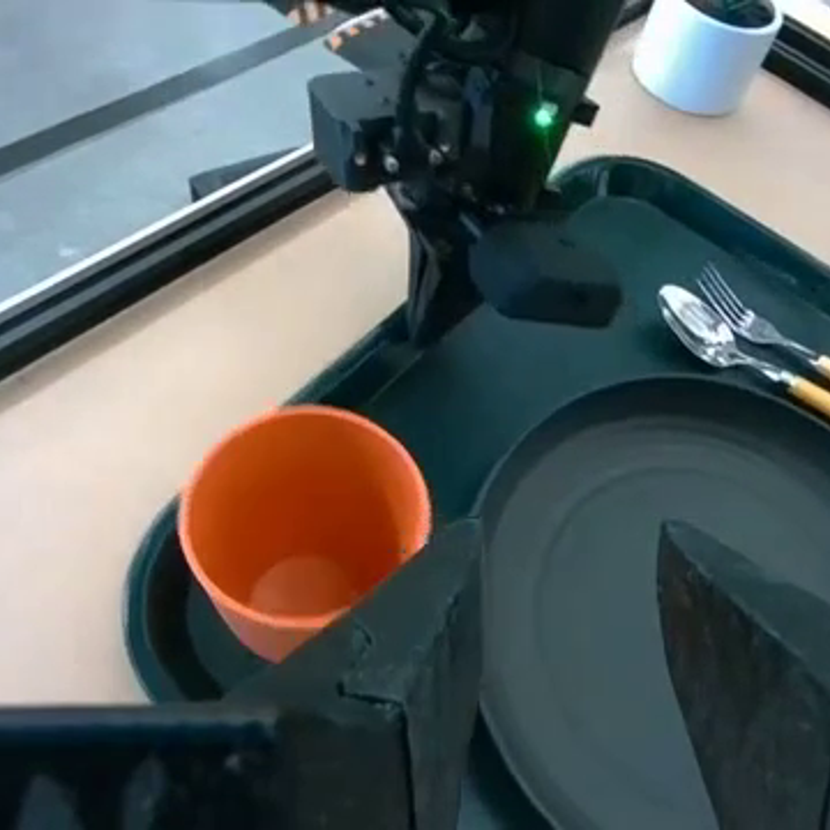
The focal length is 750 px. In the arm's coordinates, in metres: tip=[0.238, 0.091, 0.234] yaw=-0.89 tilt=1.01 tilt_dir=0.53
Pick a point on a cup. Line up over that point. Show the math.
Cup: pixel (305, 503)
Where the gripper would land: (393, 816)
Offset right in the picture ≈ -0.054 m
Offset up in the picture ≈ 0.124 m
Picture right, in the arm's axes = (cos(yaw), sin(yaw)) = (cos(-0.89), sin(-0.89)) = (0.629, -0.777)
Picture up, in the arm's axes = (-sin(yaw), cos(yaw)) = (0.777, 0.629)
Move = offset right × picture right + offset up × picture up = -0.054 × (0.629, -0.777) + 0.124 × (0.777, 0.629) = (0.062, 0.120) m
Goal = tip + move = (0.238, 0.091) + (0.062, 0.120) = (0.300, 0.211) m
Distance to move = √(0.062² + 0.120²) = 0.135 m
Lined up already (within 0.02 m)? 0.135 ≥ 0.02, so no
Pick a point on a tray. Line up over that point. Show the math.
Tray: pixel (459, 395)
Where the gripper would land: (393, 816)
Offset right in the picture ≈ 0.017 m
Offset up in the picture ≈ 0.209 m
Picture right, in the arm's axes = (cos(yaw), sin(yaw)) = (cos(-0.89), sin(-0.89)) = (0.629, -0.777)
Picture up, in the arm's axes = (-sin(yaw), cos(yaw)) = (0.777, 0.629)
Move = offset right × picture right + offset up × picture up = 0.017 × (0.629, -0.777) + 0.209 × (0.777, 0.629) = (0.173, 0.118) m
Goal = tip + move = (0.238, 0.091) + (0.173, 0.118) = (0.411, 0.209) m
Distance to move = √(0.173² + 0.118²) = 0.209 m
Lined up already (within 0.02 m)? 0.209 ≥ 0.02, so no
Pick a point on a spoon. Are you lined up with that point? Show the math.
Spoon: pixel (699, 326)
Where the gripper would land: (393, 816)
Offset right in the picture ≈ 0.160 m
Offset up in the picture ≈ 0.271 m
Picture right, in the arm's axes = (cos(yaw), sin(yaw)) = (cos(-0.89), sin(-0.89)) = (0.629, -0.777)
Picture up, in the arm's axes = (-sin(yaw), cos(yaw)) = (0.777, 0.629)
Move = offset right × picture right + offset up × picture up = 0.160 × (0.629, -0.777) + 0.271 × (0.777, 0.629) = (0.311, 0.046) m
Goal = tip + move = (0.238, 0.091) + (0.311, 0.046) = (0.549, 0.137) m
Distance to move = √(0.311² + 0.046²) = 0.314 m
Lined up (within 0.02 m)? 0.314 ≥ 0.02, so no
